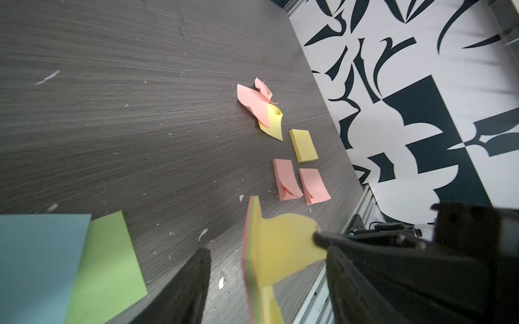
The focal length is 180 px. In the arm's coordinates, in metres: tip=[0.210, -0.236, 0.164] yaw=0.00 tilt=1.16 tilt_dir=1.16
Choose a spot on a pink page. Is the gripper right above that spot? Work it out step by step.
Pink page: pixel (289, 189)
Where the gripper would land: (168, 263)
Error right in the picture: about 0.185 m
Error up in the picture: about 0.118 m
Picture right, in the arm's axes = (cos(yaw), sin(yaw)) = (cos(0.00), sin(0.00)) = (1.000, 0.000)
Picture up, in the arm's axes = (-sin(yaw), cos(yaw)) = (0.000, 1.000)
Move = error right * picture right + error up * picture up = 0.185 * (1.000, 0.000) + 0.118 * (0.000, 1.000) = (0.185, 0.118) m
Goal = tip + move = (0.210, -0.236) + (0.185, 0.118) = (0.395, -0.118) m
Distance to move = sqrt(0.185^2 + 0.118^2) = 0.219 m
Lined up (within 0.02 m)? 0.219 >= 0.02, so no
